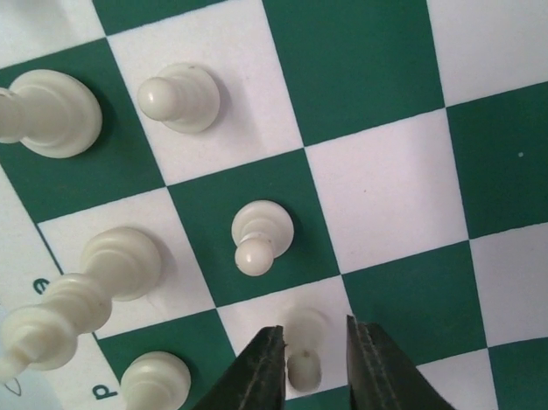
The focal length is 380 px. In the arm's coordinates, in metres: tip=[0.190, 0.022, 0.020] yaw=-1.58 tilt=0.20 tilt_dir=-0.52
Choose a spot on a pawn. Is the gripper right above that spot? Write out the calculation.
Pawn: at (302, 349)
Where the gripper would land: (323, 346)
Error right in the image ≈ -0.005 m
Error up in the image ≈ -0.001 m
Image right, in the arm's axes = (cos(yaw), sin(yaw)) = (cos(-1.58), sin(-1.58)) = (-0.009, -1.000)
Image up, in the arm's axes = (-sin(yaw), cos(yaw)) = (1.000, -0.009)
Move = error right · image right + error up · image up = -0.005 · (-0.009, -1.000) + (-0.001) · (1.000, -0.009) = (-0.001, 0.005) m
Target = tip + move = (0.190, 0.022) + (-0.001, 0.005) = (0.189, 0.027) m
Length of the move = √((-0.001)² + 0.005²) = 0.005 m
Lined up (within 0.02 m)? 0.005 < 0.02, so yes
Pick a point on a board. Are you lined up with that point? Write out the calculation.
Board: at (513, 131)
Where the gripper would land: (323, 346)
Error right in the image ≈ 0.052 m
Error up in the image ≈ 0.051 m
Image right, in the arm's axes = (cos(yaw), sin(yaw)) = (cos(-1.58), sin(-1.58)) = (-0.009, -1.000)
Image up, in the arm's axes = (-sin(yaw), cos(yaw)) = (1.000, -0.009)
Move = error right · image right + error up · image up = 0.052 · (-0.009, -1.000) + 0.051 · (1.000, -0.009) = (0.051, -0.052) m
Target = tip + move = (0.190, 0.022) + (0.051, -0.052) = (0.241, -0.030) m
Length of the move = √(0.051² + (-0.052)²) = 0.073 m
Lined up (within 0.02 m)? 0.073 ≥ 0.02, so no
